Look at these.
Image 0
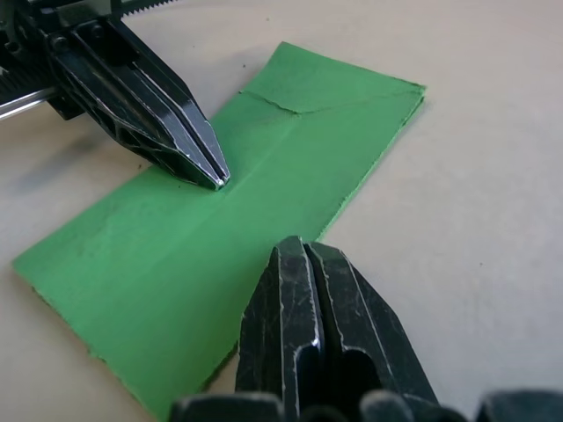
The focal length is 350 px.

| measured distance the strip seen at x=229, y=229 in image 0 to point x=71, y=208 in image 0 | 61 millimeters |
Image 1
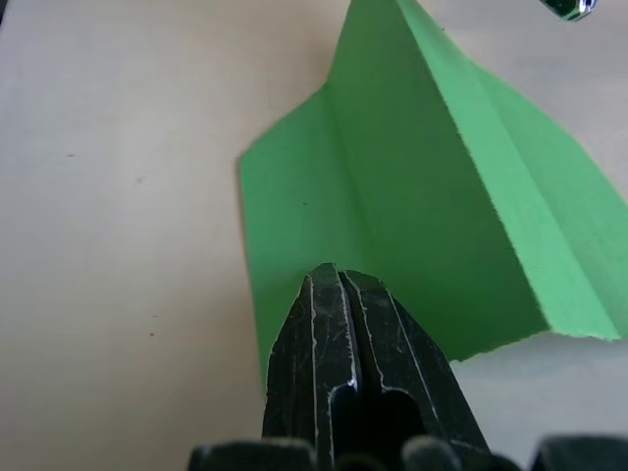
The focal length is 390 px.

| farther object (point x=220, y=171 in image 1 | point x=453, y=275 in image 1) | point x=220, y=171 in image 1 |
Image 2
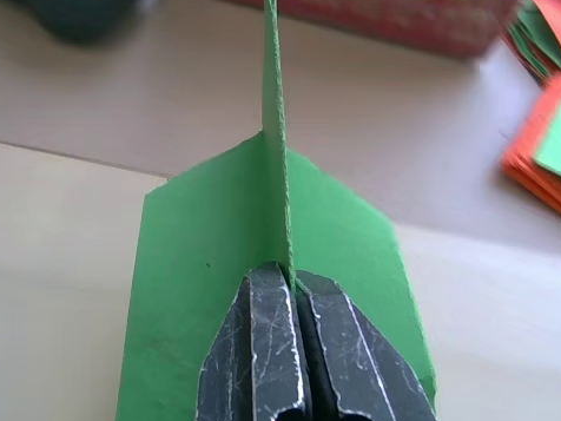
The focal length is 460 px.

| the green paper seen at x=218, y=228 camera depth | 128 millimeters |
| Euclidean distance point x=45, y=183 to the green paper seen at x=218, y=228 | 117 millimeters |
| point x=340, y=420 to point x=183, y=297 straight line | 66 millimeters |
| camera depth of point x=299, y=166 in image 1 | 124 millimeters |
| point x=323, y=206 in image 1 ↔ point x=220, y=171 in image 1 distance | 36 millimeters |
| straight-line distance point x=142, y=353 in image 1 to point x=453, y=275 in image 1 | 76 millimeters |
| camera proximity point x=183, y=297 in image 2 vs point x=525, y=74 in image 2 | point x=183, y=297 in image 2 |
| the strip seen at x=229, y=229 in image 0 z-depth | 114 millimeters |
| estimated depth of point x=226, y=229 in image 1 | 114 millimeters |
